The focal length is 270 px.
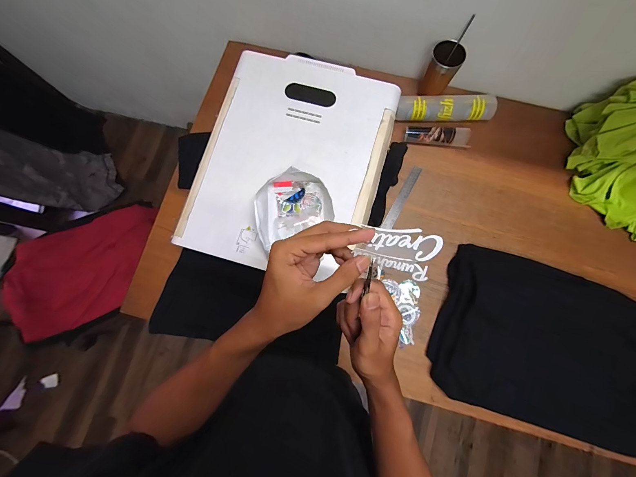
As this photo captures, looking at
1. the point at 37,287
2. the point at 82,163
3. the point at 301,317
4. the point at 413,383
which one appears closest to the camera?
the point at 301,317

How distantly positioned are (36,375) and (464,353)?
6.834ft

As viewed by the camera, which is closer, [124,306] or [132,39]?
[124,306]

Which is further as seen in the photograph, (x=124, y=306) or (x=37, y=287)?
(x=37, y=287)

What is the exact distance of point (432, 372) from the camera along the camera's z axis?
674 mm

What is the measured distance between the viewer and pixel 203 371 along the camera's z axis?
0.296m

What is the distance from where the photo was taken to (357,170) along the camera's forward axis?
598mm

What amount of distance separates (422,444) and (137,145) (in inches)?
95.52

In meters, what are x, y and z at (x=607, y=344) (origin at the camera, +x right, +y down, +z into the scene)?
(0.708, 0.259, 0.654)

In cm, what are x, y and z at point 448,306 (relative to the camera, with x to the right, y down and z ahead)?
(33.3, 17.4, 68.1)

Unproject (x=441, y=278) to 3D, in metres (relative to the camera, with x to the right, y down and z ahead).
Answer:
(0.335, 0.109, 0.723)

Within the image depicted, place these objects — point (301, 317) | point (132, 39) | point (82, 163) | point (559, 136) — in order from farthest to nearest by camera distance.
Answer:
point (82, 163)
point (132, 39)
point (559, 136)
point (301, 317)

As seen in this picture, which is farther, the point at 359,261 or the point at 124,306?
the point at 124,306

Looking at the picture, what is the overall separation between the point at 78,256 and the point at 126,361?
850 millimetres

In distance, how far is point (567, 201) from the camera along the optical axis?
0.745m

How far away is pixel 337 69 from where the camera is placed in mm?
649

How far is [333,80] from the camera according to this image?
25.08 inches

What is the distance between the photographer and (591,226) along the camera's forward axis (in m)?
0.733

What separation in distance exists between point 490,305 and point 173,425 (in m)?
0.687

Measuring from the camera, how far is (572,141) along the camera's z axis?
765 millimetres

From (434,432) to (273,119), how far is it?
161.8cm

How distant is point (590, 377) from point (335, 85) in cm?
93.7

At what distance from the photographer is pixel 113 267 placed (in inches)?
36.16
